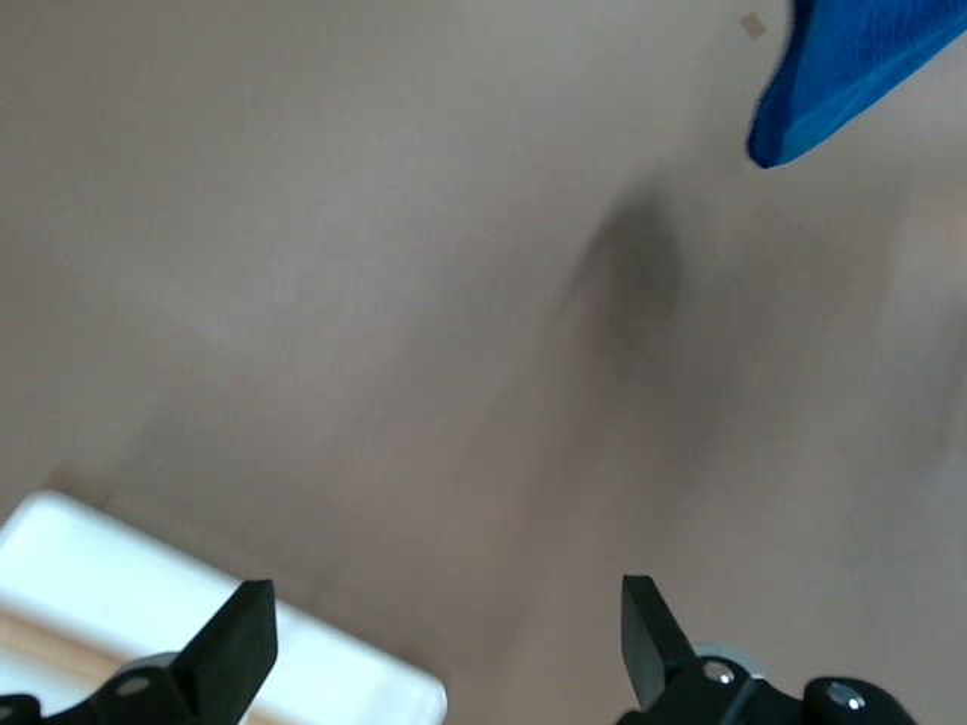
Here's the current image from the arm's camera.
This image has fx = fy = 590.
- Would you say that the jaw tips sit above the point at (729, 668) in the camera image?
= yes
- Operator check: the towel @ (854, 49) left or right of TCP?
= right
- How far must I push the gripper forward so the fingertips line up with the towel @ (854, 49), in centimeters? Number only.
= 11.0
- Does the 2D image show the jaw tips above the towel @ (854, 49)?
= no
